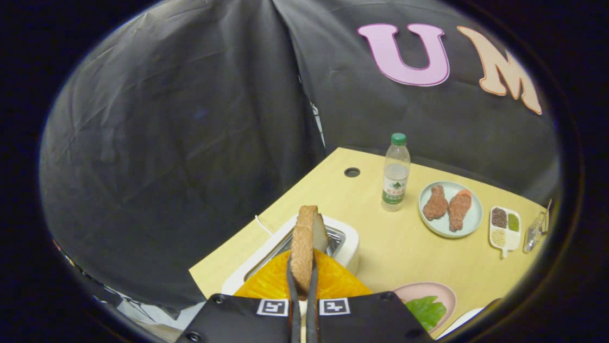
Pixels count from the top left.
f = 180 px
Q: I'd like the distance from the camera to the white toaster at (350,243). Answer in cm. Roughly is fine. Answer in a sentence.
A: The white toaster at (350,243) appears at a camera distance of 20 cm.
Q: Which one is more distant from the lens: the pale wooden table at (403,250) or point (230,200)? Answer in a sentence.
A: Between the pale wooden table at (403,250) and point (230,200), the one lying at greater depth is point (230,200).
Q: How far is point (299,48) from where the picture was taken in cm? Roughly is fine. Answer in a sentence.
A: Point (299,48) is at a depth of 55 cm.
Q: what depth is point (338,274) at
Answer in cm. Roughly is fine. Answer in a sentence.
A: Looking through the camera, point (338,274) is about 9 cm away.
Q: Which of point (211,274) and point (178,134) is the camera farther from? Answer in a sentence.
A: Comparing point (211,274) with point (178,134), the object at greater depth is point (178,134).
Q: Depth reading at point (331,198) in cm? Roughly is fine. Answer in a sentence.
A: From the lens, point (331,198) is about 50 cm away.
